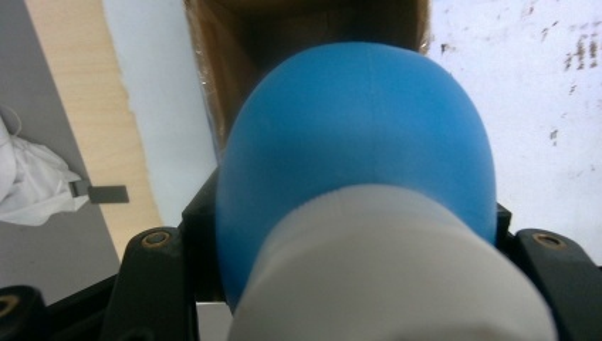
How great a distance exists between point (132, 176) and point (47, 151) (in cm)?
93.5

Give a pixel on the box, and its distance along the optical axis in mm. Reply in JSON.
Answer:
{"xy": [234, 64], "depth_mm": 184}

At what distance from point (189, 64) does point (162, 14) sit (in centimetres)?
4.9

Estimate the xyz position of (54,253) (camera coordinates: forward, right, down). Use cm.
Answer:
(113.8, -91.9, 30.8)

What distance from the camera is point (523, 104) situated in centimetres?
29.6

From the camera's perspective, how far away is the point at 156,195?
1.151ft

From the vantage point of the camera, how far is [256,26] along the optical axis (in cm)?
27.1

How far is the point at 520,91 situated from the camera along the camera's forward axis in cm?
29.3

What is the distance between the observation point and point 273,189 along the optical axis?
7.9cm

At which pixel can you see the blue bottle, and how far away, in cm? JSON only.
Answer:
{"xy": [354, 164], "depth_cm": 7.5}

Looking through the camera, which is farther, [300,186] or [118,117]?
[118,117]

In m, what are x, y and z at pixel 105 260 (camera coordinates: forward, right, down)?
(1.140, -0.729, 0.335)

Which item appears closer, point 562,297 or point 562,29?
point 562,297

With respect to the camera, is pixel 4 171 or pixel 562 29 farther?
pixel 4 171

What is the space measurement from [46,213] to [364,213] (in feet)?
4.603

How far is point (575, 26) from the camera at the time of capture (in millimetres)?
274

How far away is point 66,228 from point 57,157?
0.891 feet

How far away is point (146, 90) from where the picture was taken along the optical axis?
0.311 metres

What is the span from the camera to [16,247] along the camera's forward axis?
1135mm
